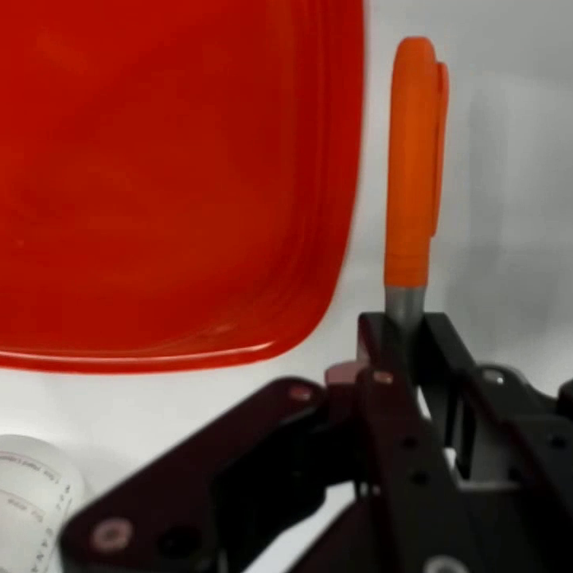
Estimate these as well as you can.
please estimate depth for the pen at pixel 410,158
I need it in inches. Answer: 5.8 inches
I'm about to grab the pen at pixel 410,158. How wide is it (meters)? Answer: 0.014 meters
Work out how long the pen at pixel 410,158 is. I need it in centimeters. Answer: 7.9 centimeters
